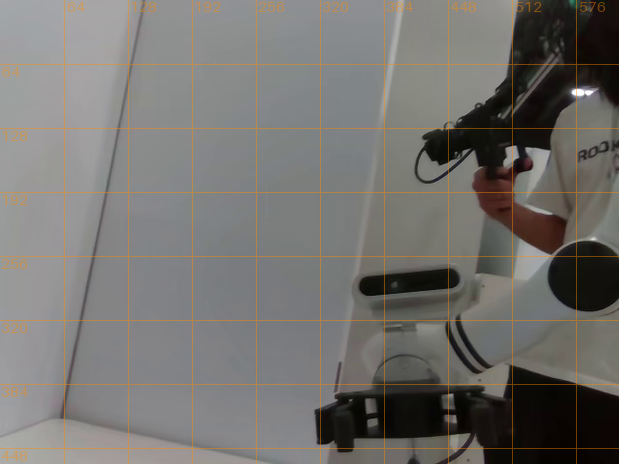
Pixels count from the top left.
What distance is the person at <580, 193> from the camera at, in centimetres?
118
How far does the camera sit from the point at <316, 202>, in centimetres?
86
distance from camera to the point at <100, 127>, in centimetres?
85
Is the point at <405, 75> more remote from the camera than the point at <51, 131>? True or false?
True
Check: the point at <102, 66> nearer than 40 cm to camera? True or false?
False
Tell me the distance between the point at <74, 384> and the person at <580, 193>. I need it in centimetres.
99
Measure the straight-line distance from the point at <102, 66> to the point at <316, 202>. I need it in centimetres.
36
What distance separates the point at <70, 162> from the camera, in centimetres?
78
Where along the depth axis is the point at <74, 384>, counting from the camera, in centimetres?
87
